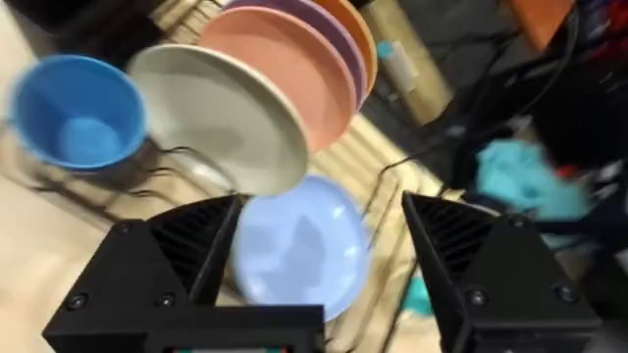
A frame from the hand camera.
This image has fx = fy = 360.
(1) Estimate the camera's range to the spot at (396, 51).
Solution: 186 centimeters from the camera.
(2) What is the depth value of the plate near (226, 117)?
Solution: Approximately 34 centimeters.
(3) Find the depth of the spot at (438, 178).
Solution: 204 centimeters from the camera.
